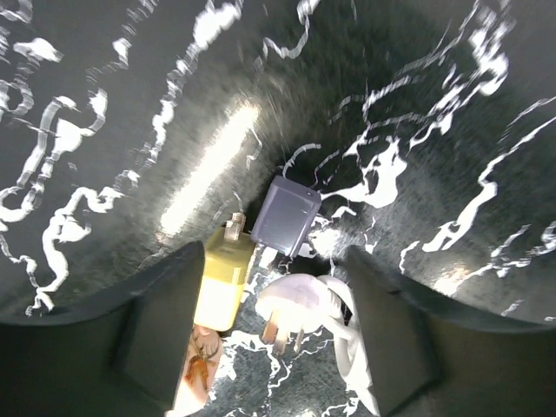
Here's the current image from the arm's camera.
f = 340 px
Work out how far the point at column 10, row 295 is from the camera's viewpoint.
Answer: 241 mm.
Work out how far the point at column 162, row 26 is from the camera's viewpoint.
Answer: 182 mm.
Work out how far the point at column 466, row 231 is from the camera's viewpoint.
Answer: 198 mm.
